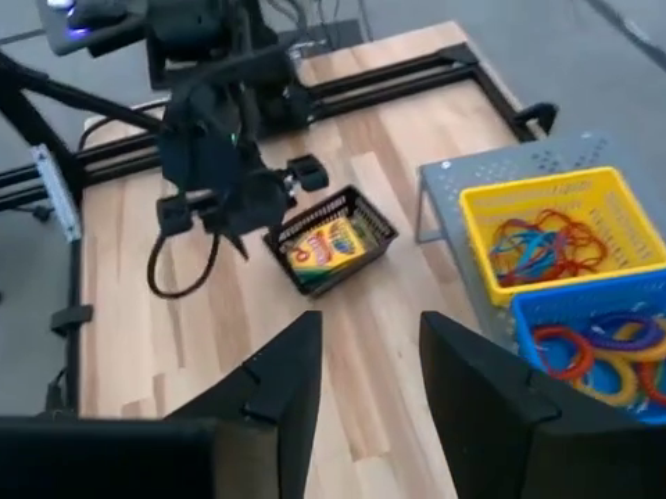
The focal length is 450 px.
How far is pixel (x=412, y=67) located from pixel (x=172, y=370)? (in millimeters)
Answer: Around 666 millimeters.
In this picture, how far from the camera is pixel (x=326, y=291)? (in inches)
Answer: Roughly 24.8 inches.
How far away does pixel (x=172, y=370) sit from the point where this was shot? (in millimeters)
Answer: Close to 590 millimeters.
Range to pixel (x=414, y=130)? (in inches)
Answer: Close to 30.7 inches.
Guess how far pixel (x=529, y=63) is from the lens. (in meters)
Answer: It's 2.167 meters away.
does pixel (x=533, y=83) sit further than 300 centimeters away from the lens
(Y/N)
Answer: N
